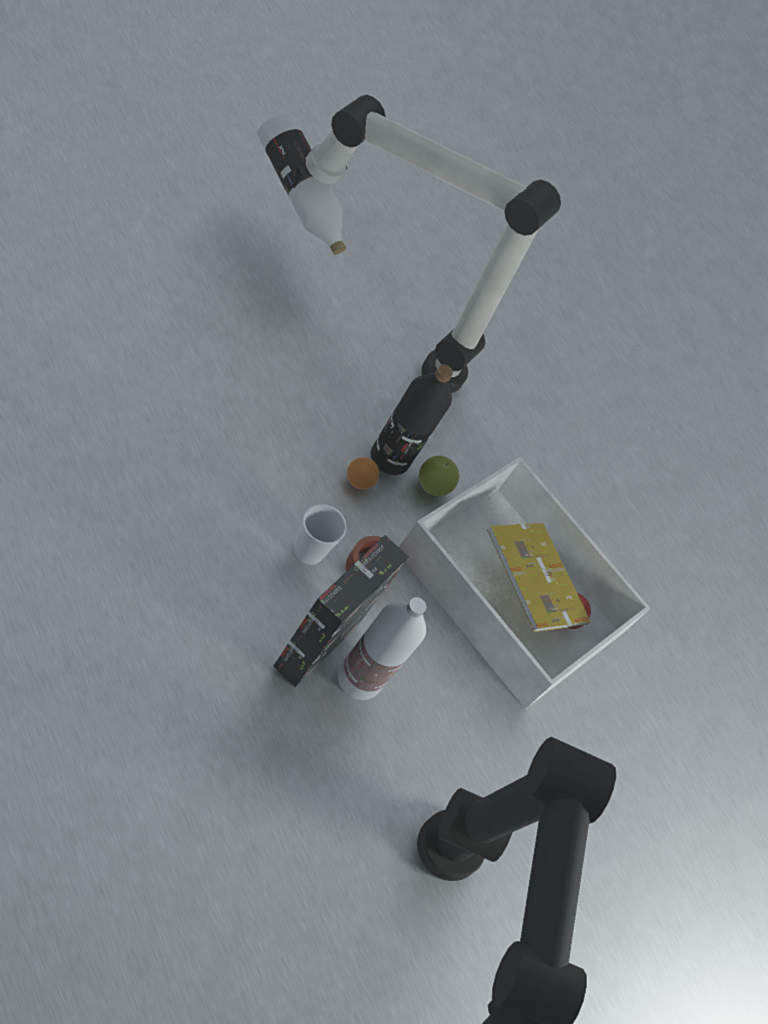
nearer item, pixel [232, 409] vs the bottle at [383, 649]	The bottle at [383, 649]
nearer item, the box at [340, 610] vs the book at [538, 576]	The box
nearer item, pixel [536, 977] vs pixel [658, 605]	Pixel [536, 977]
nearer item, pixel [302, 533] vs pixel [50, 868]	Pixel [50, 868]
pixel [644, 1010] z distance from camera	2.46 m
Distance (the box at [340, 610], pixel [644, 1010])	0.90 m
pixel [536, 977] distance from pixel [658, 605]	1.17 m
